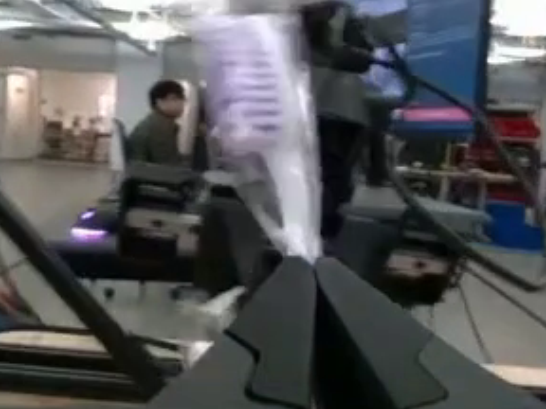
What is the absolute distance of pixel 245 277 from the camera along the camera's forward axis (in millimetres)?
296

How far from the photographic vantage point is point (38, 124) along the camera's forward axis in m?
4.909

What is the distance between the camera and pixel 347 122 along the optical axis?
0.301 metres

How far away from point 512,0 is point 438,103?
428.5cm

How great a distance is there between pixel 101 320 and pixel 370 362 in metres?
0.547

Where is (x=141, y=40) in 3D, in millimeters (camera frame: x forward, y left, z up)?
(4950, 1080, 1343)

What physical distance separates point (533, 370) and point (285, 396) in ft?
2.552

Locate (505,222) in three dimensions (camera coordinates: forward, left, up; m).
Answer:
(5.645, -2.094, -0.158)

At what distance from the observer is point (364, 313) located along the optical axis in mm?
82

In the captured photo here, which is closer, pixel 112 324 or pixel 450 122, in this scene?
pixel 112 324

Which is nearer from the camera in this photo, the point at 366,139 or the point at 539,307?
the point at 366,139

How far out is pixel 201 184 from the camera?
0.323 meters

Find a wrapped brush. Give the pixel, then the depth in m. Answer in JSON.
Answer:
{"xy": [262, 118], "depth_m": 0.128}

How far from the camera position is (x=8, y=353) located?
2.076ft

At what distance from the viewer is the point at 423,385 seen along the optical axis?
0.210 feet

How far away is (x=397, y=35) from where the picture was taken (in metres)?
1.043

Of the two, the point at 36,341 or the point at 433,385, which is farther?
the point at 36,341

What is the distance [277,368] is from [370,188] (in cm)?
26.9
